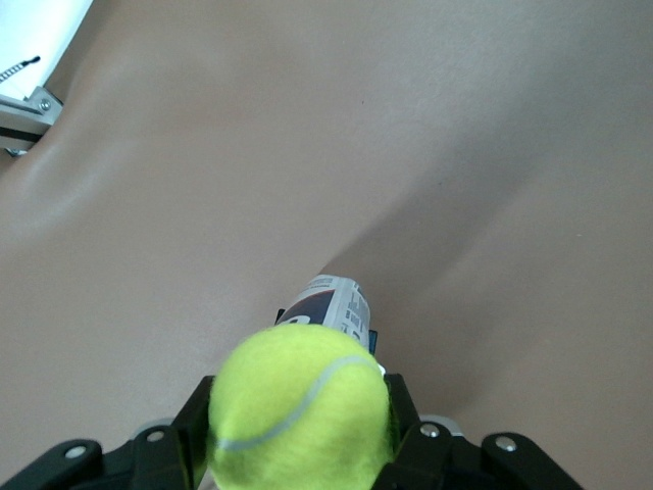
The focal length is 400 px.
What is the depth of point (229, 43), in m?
0.392
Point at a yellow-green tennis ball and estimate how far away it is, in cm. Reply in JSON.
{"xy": [300, 405], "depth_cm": 11.2}
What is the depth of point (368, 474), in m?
0.114
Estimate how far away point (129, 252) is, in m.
0.427
